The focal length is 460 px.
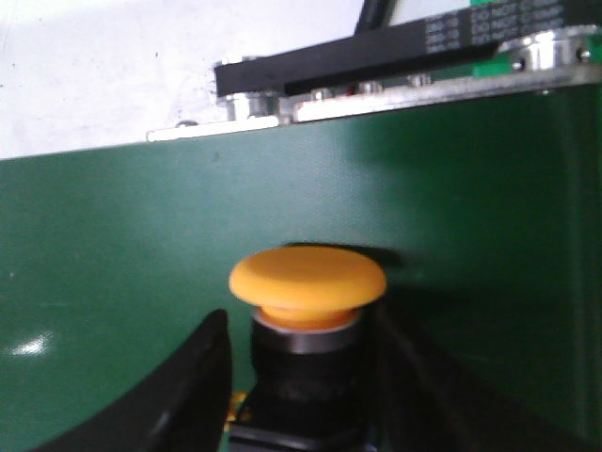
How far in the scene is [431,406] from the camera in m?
0.074

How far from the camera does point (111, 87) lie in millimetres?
230

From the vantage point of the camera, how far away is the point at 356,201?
0.130 m

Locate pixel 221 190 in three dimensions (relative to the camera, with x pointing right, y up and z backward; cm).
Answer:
(-2.3, 0.7, -14.0)

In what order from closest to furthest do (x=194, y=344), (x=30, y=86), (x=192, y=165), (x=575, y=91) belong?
1. (x=194, y=344)
2. (x=575, y=91)
3. (x=192, y=165)
4. (x=30, y=86)

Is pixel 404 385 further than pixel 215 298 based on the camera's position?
No

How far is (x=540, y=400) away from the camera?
124mm

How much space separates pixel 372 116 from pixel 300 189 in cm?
2.9

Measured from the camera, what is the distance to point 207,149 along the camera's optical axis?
0.140 meters

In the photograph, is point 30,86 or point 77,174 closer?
point 77,174

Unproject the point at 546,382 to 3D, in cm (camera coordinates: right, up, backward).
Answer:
(6.5, -4.4, -12.3)

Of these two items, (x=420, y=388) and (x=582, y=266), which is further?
(x=582, y=266)

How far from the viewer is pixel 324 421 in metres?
0.101

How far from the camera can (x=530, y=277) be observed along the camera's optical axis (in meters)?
0.121

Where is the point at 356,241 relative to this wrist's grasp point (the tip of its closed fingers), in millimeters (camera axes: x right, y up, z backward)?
(14, 24, -15)

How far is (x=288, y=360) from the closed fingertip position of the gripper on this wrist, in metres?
0.014

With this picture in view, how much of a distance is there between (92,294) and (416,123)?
0.382 ft

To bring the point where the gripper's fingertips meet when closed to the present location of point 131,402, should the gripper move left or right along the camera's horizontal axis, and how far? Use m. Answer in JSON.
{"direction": "left", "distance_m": 0.030}

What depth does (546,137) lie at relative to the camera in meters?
0.117

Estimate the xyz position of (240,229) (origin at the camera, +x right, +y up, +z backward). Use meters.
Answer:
(-0.017, -0.004, -0.140)

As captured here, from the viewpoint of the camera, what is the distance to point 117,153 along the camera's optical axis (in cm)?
14.8

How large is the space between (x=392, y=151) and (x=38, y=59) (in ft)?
0.670

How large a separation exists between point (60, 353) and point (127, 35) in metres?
0.149

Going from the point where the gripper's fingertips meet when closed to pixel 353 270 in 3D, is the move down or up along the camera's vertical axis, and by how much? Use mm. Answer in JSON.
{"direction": "up", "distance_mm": 19}

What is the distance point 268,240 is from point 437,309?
0.052 meters

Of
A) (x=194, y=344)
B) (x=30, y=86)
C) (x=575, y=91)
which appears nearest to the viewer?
(x=194, y=344)

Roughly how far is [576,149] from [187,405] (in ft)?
0.354
